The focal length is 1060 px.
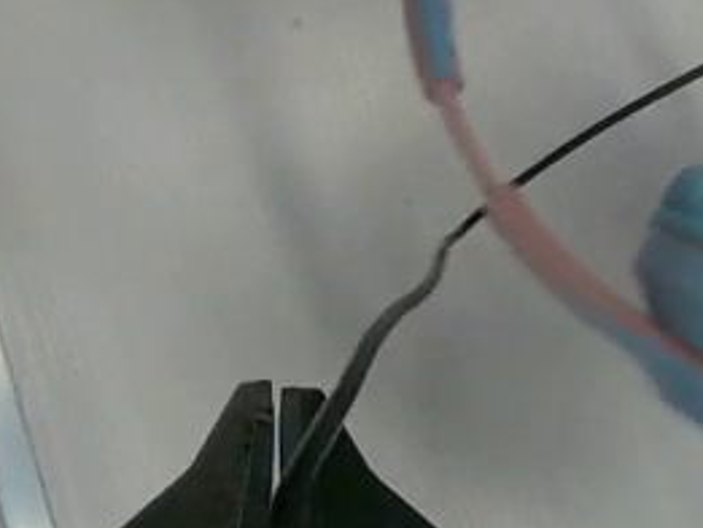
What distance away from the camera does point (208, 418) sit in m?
0.39

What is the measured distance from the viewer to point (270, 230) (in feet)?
1.32

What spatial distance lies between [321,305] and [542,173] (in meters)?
0.10

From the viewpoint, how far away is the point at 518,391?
39.6 cm

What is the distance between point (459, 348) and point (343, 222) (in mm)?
64

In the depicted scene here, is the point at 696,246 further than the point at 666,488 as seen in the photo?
No

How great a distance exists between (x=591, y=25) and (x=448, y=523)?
203 millimetres

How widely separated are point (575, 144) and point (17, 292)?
0.22 metres

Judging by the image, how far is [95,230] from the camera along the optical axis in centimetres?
39.7

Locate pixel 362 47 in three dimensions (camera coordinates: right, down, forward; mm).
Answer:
(4, -86, 419)

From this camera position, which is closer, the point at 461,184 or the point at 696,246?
the point at 696,246

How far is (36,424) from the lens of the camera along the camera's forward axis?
1.251 ft

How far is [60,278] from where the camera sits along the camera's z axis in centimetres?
39.2

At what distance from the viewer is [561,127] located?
418mm

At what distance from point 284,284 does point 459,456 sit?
8.9 cm

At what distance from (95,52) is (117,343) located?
116 mm

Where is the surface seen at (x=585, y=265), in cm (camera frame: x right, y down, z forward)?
(8.8, 0.0, 40.7)

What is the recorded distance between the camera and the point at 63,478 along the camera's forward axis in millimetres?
378

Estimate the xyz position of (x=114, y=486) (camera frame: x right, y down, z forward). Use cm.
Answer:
(-8.5, 7.9, 37.9)

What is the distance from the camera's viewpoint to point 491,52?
42.2 centimetres
